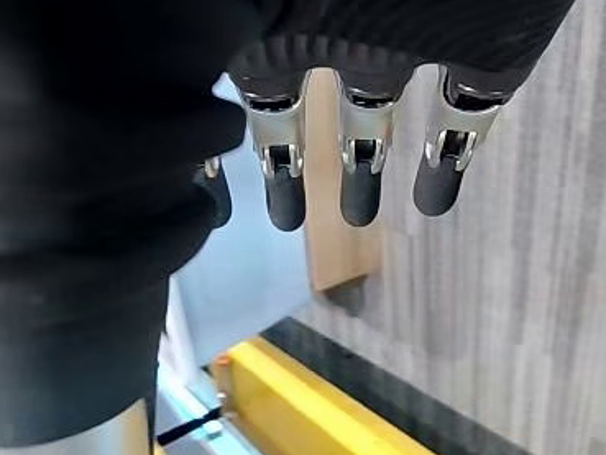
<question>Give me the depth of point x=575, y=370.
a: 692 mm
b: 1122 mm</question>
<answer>a: 692 mm</answer>
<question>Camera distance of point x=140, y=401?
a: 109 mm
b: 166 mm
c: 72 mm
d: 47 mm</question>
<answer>c: 72 mm</answer>
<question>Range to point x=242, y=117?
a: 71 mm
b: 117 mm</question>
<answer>a: 71 mm</answer>
